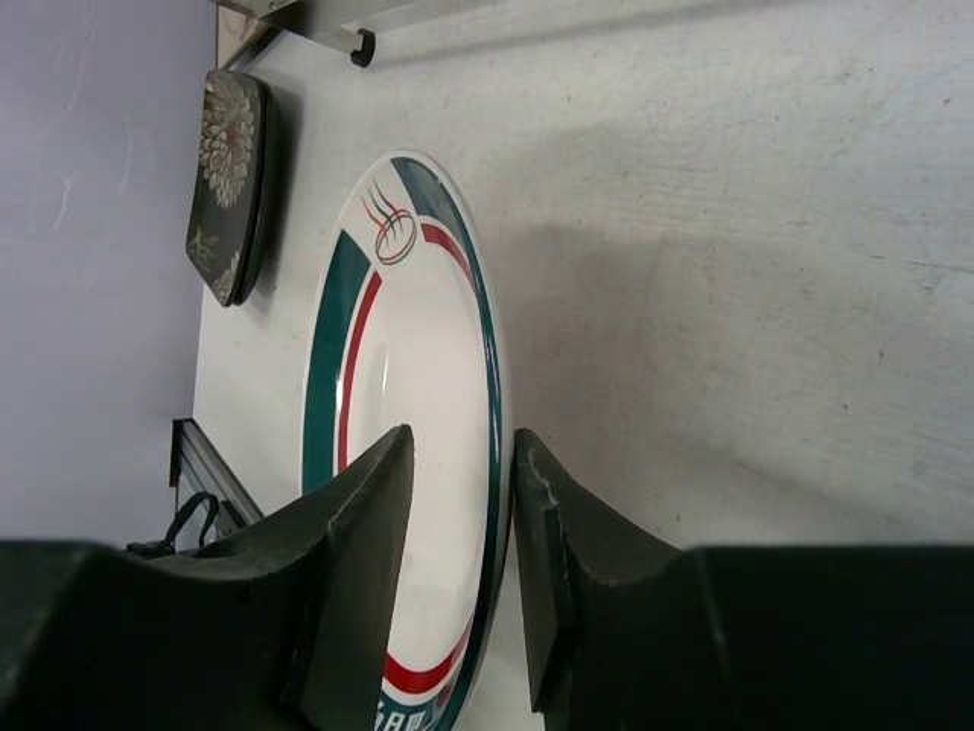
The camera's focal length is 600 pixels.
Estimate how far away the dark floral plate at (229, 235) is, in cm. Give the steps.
True size ≈ 19.5 cm
Edge pixels: (221, 303), (248, 76)
Size in the image = √((248 − 221)² + (303 − 76)²) = 229 px
Distance = focal length × true size ÷ size in the image = 600 × 19.5 ÷ 229 = 51.1 cm
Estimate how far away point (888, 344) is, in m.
0.164
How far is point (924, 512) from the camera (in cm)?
15.7
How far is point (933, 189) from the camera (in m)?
0.156
